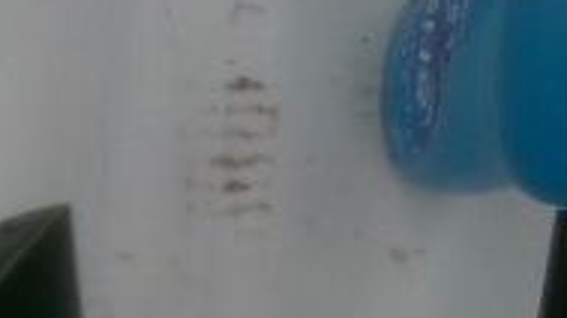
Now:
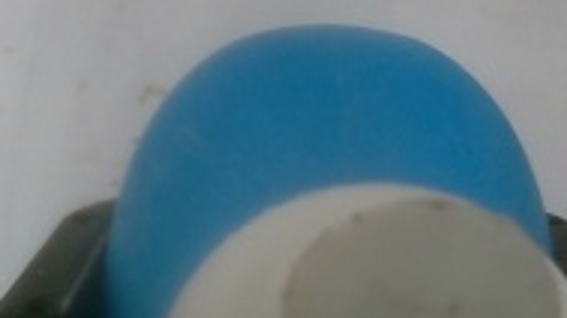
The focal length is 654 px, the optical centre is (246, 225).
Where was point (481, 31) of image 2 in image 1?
out of view
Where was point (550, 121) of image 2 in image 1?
out of view
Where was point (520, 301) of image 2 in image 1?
moved
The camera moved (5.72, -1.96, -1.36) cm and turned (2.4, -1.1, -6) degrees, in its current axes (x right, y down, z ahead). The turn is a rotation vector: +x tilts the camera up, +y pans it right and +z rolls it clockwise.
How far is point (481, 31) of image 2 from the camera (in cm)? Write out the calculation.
Match in image 1: out of view, so can't triangulate
Estimated depth ≈ 29.5 cm
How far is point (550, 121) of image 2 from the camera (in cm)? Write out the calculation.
Match in image 1: out of view, so can't triangulate
Estimated depth ≈ 29.6 cm
